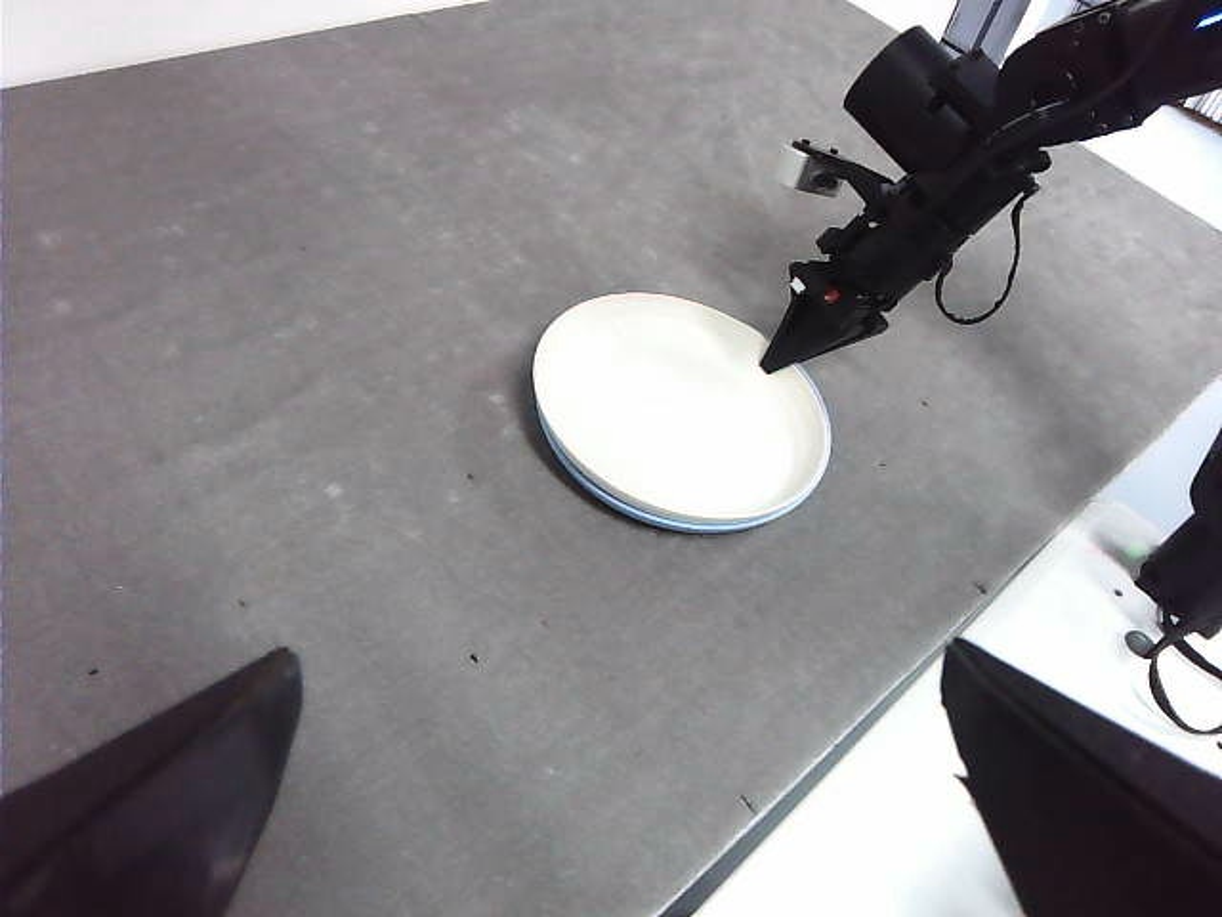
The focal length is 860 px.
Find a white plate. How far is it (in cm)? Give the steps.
Pixel: (655, 396)
Edges: (540, 341), (818, 480)
Size in the image = √((818 - 540)² + (480 - 341)²) = 311 px
Actual size ≈ 20.5 cm
Depth = focal length · actual size / size in the image = 860 · 20.5 / 311 = 56.7 cm
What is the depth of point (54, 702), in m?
0.410
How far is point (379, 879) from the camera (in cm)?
38.8
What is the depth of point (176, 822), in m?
0.094
